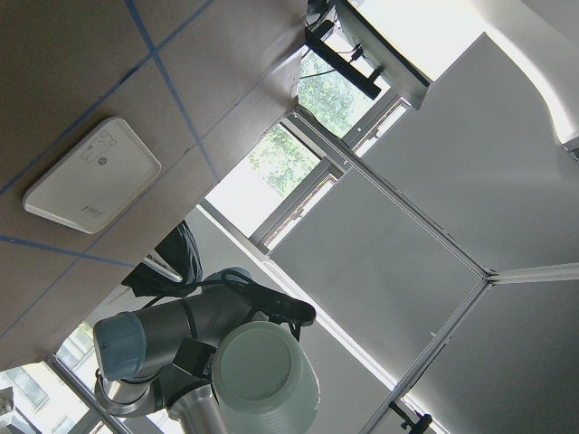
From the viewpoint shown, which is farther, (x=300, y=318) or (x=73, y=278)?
(x=73, y=278)

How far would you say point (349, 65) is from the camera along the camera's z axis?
1.261 meters

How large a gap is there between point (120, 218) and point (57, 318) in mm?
402

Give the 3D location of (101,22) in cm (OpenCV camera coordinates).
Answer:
(-25.2, -26.4, 56.1)

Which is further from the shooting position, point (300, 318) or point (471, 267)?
point (471, 267)

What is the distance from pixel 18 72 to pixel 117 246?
71.2 centimetres

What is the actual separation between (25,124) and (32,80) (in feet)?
0.243

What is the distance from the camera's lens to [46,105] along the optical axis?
0.593 m

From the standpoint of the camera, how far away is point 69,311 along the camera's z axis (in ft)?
4.056

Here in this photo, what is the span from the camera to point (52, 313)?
114.4cm

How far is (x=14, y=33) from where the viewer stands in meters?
0.475

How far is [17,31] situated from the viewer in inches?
18.72

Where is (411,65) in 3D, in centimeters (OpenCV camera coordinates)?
(29.2, -36.8, 100.7)

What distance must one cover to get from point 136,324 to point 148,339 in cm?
2.3

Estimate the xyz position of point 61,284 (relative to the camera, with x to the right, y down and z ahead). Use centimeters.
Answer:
(-57.7, 16.7, 106.4)

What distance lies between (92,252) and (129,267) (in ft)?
1.021

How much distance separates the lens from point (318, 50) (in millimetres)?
1275

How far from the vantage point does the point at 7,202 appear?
0.676 meters

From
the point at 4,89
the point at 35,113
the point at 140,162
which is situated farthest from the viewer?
the point at 140,162

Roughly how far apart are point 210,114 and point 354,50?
53.1 cm

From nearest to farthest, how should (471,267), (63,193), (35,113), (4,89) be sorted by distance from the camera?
1. (4,89)
2. (35,113)
3. (63,193)
4. (471,267)

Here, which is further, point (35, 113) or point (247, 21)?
point (247, 21)

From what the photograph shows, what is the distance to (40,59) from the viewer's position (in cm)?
52.8
